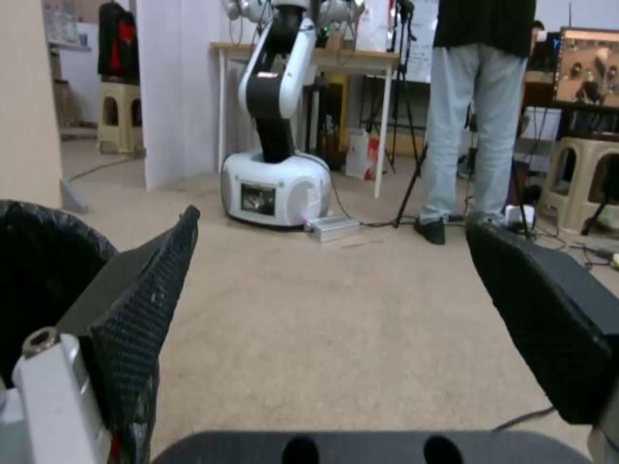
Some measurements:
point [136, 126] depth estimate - 2.46m
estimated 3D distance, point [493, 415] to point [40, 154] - 1.71m
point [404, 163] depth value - 3.09m
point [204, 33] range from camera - 1.86m
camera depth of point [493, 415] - 0.61m
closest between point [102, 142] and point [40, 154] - Point [40, 154]
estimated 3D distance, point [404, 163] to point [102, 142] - 2.65m
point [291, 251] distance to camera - 1.18m
